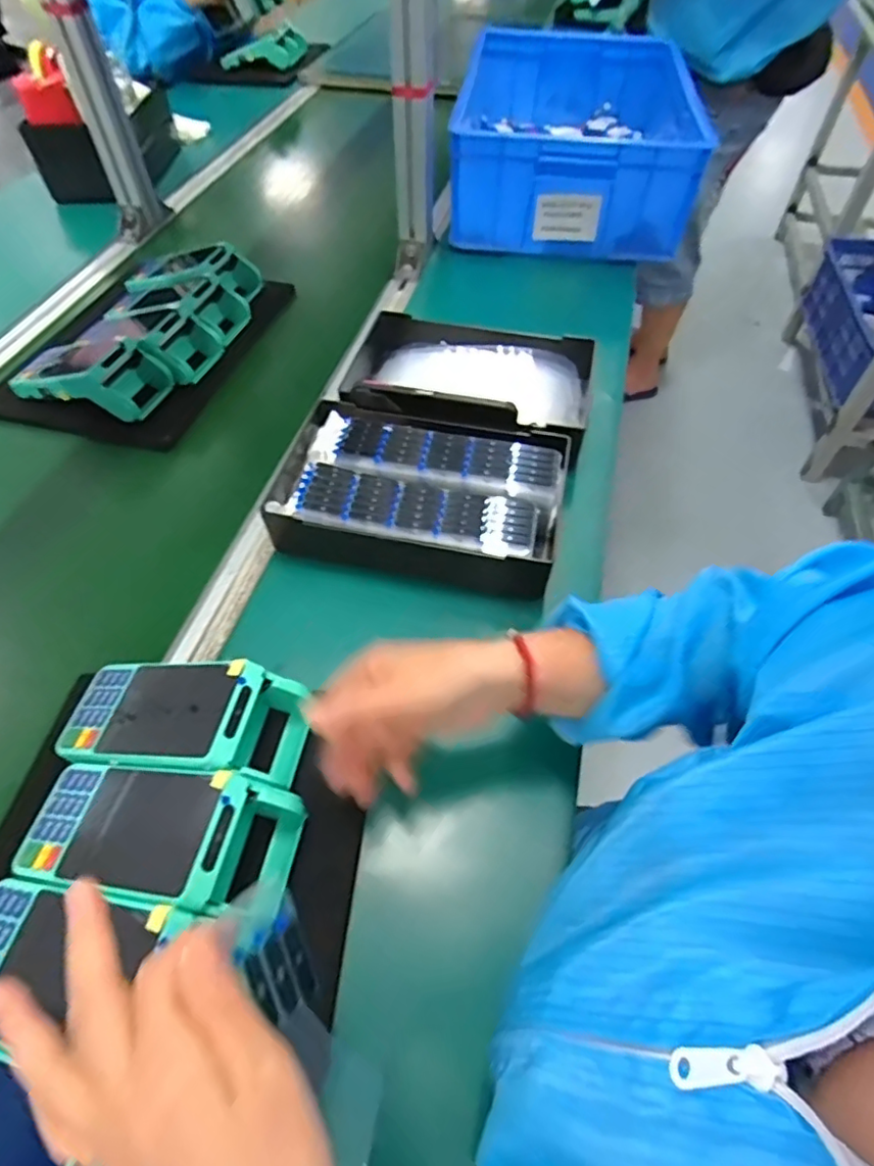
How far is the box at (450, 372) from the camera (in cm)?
64.6
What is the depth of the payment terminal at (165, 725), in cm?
41.7
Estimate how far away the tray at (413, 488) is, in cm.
55.4
